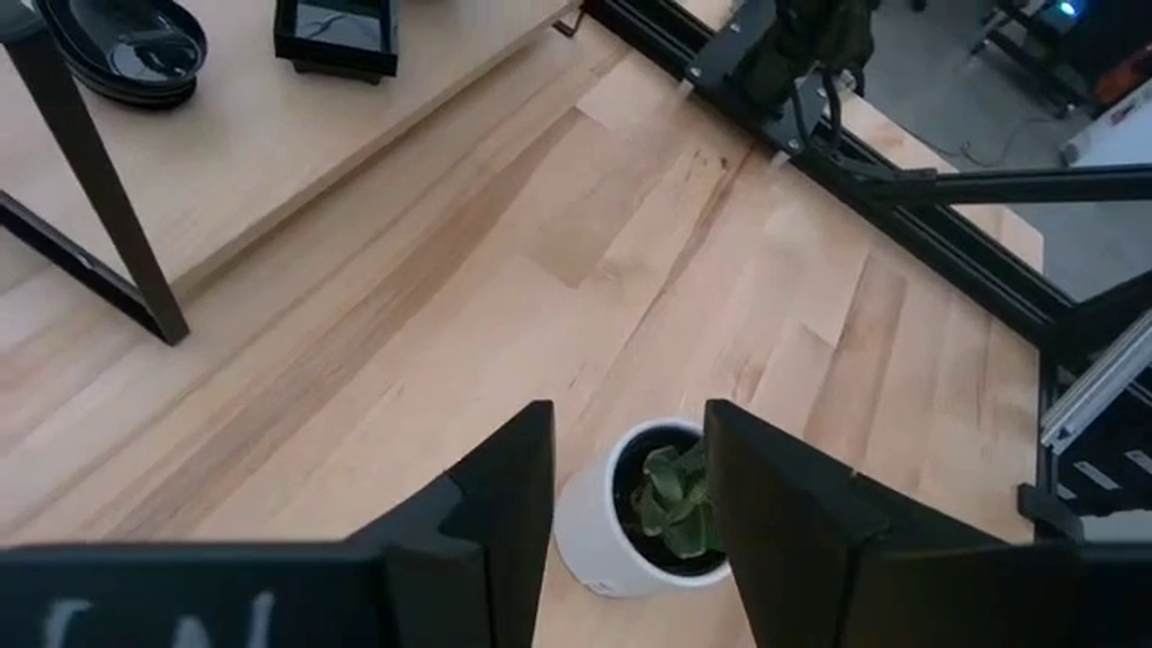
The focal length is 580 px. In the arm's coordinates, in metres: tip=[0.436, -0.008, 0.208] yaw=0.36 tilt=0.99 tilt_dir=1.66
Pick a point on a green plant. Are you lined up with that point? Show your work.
Green plant: at (670, 495)
Going straight down, the gripper lands at: (433, 601)
Error right in the picture ≈ 0.081 m
Error up in the picture ≈ 0.035 m
Picture right, in the arm's axes = (cos(yaw), sin(yaw)) = (cos(0.36), sin(0.36)) = (0.936, 0.352)
Picture up, in the arm's axes = (-sin(yaw), cos(yaw)) = (-0.352, 0.936)
Move = error right × picture right + error up × picture up = 0.081 × (0.936, 0.352) + 0.035 × (-0.352, 0.936) = (0.063, 0.061) m
New position = tip + move = (0.436, -0.008) + (0.063, 0.061) = (0.499, 0.053) m
Length of the move = √(0.063² + 0.061²) = 0.088 m
Lined up (within 0.02 m)? 0.088 ≥ 0.02, so no
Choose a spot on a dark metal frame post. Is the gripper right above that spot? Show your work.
Dark metal frame post: at (146, 303)
Going straight down, the gripper lands at: (433, 601)
Error right in the picture ≈ -0.143 m
Error up in the picture ≈ 0.100 m
Picture right, in the arm's axes = (cos(yaw), sin(yaw)) = (cos(0.36), sin(0.36)) = (0.936, 0.352)
Picture up, in the arm's axes = (-sin(yaw), cos(yaw)) = (-0.352, 0.936)
Move = error right × picture right + error up × picture up = -0.143 × (0.936, 0.352) + 0.100 × (-0.352, 0.936) = (-0.169, 0.043) m
New position = tip + move = (0.436, -0.008) + (-0.169, 0.043) = (0.267, 0.035) m
Length of the move = √((-0.169)² + 0.043²) = 0.174 m
Lined up (within 0.02 m)? 0.174 ≥ 0.02, so no
